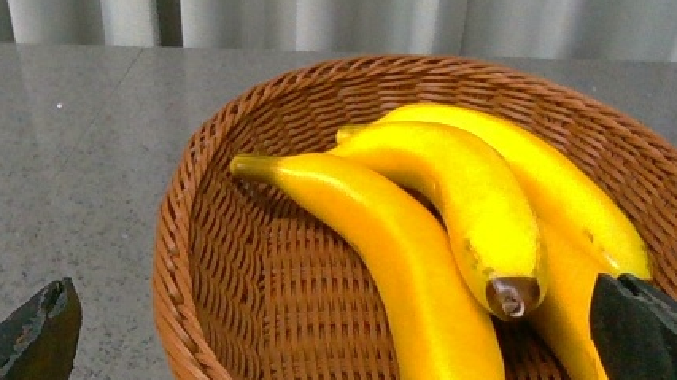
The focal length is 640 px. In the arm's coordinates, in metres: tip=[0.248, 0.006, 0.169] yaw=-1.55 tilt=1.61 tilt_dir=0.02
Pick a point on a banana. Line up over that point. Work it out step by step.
Banana: pixel (448, 356)
Where the gripper would land: below the picture
Offset right in the picture ≈ 0.059 m
Offset up in the picture ≈ 0.095 m
Picture right, in the arm's axes = (cos(yaw), sin(yaw)) = (cos(-1.55), sin(-1.55)) = (0.021, -1.000)
Picture up, in the arm's axes = (-sin(yaw), cos(yaw)) = (1.000, 0.021)
Move = offset right * picture right + offset up * picture up = 0.059 * (0.021, -1.000) + 0.095 * (1.000, 0.021) = (0.096, -0.057) m
Target = tip + move = (0.248, 0.006) + (0.096, -0.057) = (0.344, -0.051) m
Length of the move = sqrt(0.096^2 + (-0.057)^2) = 0.112 m
Lined up before the move (within 0.02 m)? 0.112 >= 0.02, so no
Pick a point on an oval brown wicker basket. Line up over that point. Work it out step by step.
Oval brown wicker basket: pixel (269, 314)
Where the gripper would land: below the picture
Offset right in the picture ≈ -0.009 m
Offset up in the picture ≈ 0.153 m
Picture right, in the arm's axes = (cos(yaw), sin(yaw)) = (cos(-1.55), sin(-1.55)) = (0.021, -1.000)
Picture up, in the arm's axes = (-sin(yaw), cos(yaw)) = (1.000, 0.021)
Move = offset right * picture right + offset up * picture up = -0.009 * (0.021, -1.000) + 0.153 * (1.000, 0.021) = (0.153, 0.012) m
Target = tip + move = (0.248, 0.006) + (0.153, 0.012) = (0.401, 0.018) m
Length of the move = sqrt(0.153^2 + 0.012^2) = 0.153 m
Lined up before the move (within 0.02 m)? 0.153 >= 0.02, so no
